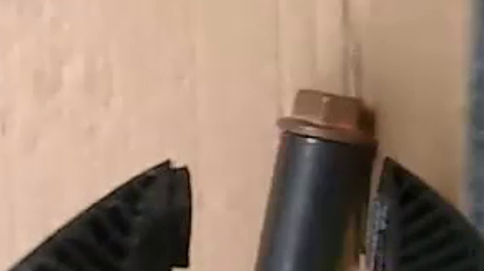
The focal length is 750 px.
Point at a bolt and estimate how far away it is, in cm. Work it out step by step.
Pixel: (320, 178)
Edges: (256, 257), (337, 270)
Size in the image = √((337 − 256)² + (270 − 257)²) = 82 px
Actual size ≈ 1.8 cm
Depth = focal length × actual size ÷ size in the image = 750 × 1.8 ÷ 82 = 16.5 cm
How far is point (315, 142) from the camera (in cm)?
16.3
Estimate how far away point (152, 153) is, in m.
0.175
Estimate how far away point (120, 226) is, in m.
0.115
